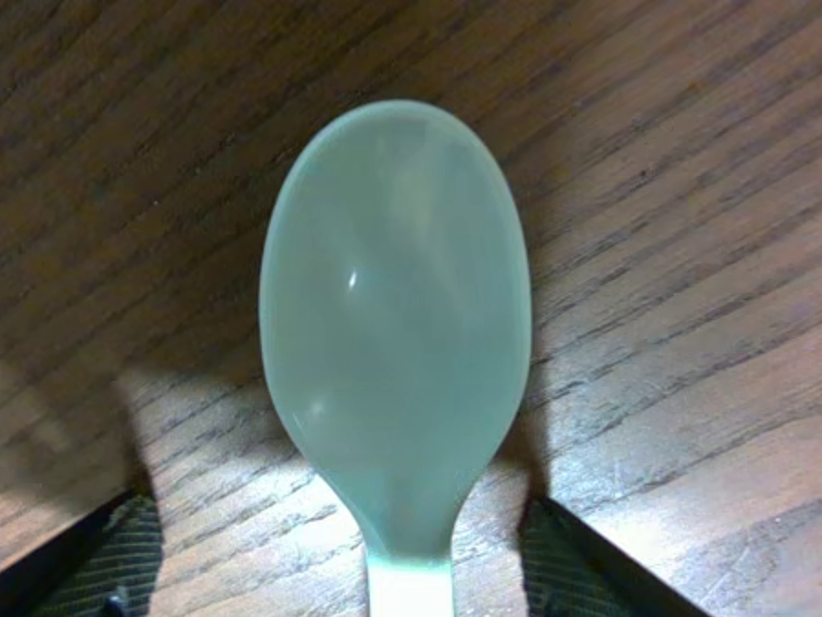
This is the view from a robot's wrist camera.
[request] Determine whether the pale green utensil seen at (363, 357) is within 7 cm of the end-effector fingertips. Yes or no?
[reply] Yes
